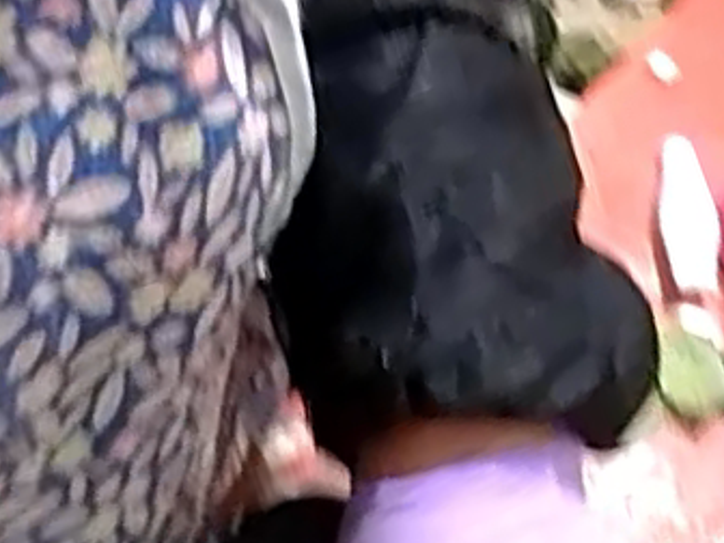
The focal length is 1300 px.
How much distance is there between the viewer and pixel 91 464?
0.300 meters

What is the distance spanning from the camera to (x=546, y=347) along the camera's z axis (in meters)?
0.325

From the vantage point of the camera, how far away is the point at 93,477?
0.997 feet

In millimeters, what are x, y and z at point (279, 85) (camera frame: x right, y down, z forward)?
(-17, -39, 271)

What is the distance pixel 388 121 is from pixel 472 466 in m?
0.095

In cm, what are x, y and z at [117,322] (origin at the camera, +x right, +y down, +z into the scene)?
(-5.1, 1.0, 27.2)

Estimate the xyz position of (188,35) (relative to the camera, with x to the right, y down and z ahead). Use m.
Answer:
(-0.033, -0.045, 0.248)

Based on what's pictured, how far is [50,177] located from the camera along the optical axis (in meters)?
0.244

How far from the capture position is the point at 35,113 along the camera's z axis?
237mm

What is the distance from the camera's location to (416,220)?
33.1 centimetres

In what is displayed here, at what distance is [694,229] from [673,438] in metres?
0.111

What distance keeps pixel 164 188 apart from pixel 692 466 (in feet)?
1.274

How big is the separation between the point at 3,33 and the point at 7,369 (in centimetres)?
6.8

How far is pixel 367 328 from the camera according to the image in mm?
322

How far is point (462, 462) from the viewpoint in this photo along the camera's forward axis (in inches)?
12.76

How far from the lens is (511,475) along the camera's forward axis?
1.076ft
